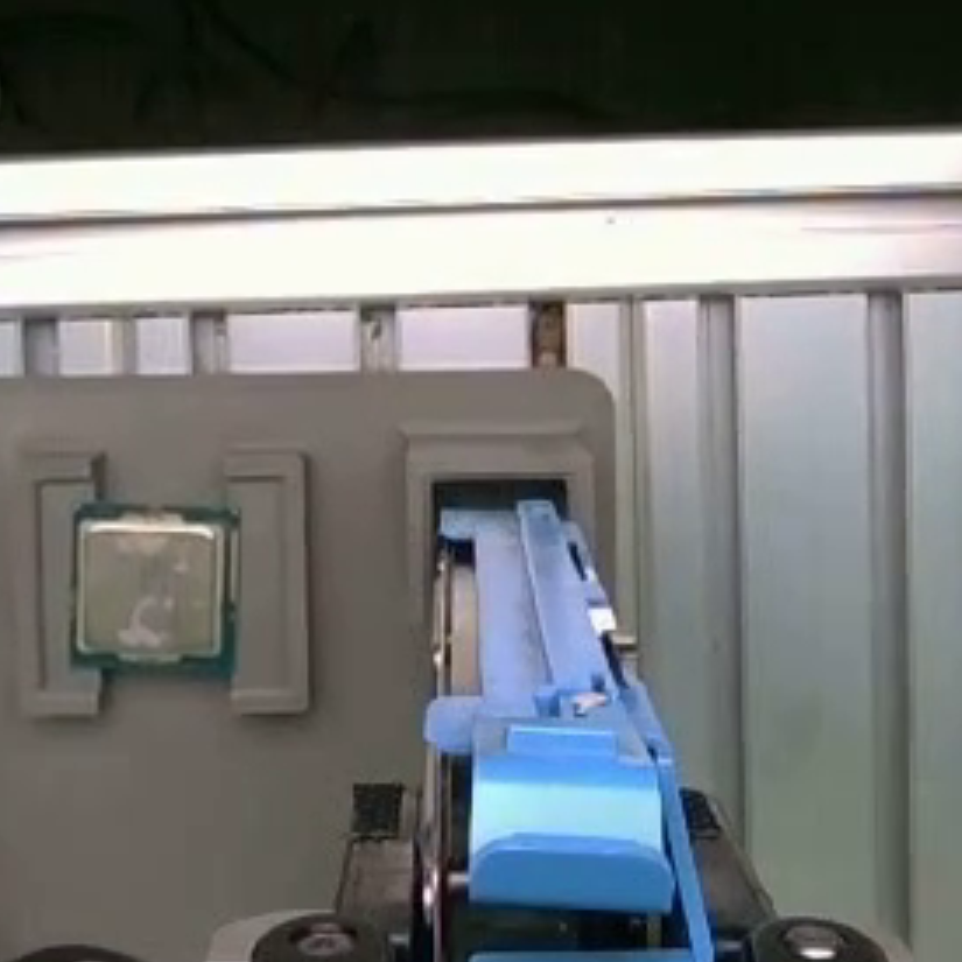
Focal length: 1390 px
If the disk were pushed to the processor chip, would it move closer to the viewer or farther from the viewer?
Farther
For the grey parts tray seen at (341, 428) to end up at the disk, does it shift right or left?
Right
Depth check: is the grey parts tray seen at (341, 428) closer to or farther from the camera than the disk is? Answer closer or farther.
Farther
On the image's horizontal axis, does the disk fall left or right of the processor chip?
Right
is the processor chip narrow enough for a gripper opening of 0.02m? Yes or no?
No
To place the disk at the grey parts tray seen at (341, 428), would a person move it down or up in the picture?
Up
